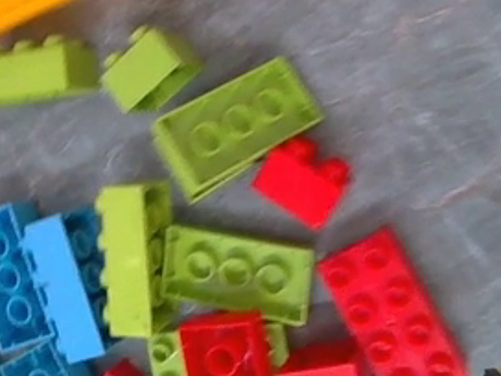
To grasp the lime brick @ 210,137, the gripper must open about 1.3 inches.
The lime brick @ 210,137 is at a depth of 11.2 inches.
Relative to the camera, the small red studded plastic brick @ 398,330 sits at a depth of 11.0 inches.
